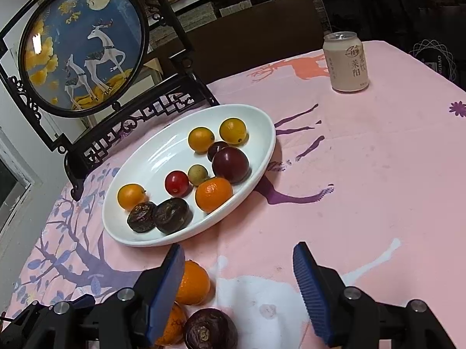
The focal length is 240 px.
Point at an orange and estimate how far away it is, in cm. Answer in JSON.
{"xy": [215, 192], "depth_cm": 22.5}
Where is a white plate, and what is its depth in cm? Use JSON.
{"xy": [167, 152], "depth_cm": 38.2}
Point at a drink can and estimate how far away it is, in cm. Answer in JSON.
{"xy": [343, 49], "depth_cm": 27.8}
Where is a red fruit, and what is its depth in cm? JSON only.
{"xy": [176, 183], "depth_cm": 27.2}
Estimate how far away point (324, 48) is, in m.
0.303
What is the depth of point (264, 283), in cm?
18.2
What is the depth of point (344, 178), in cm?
22.1
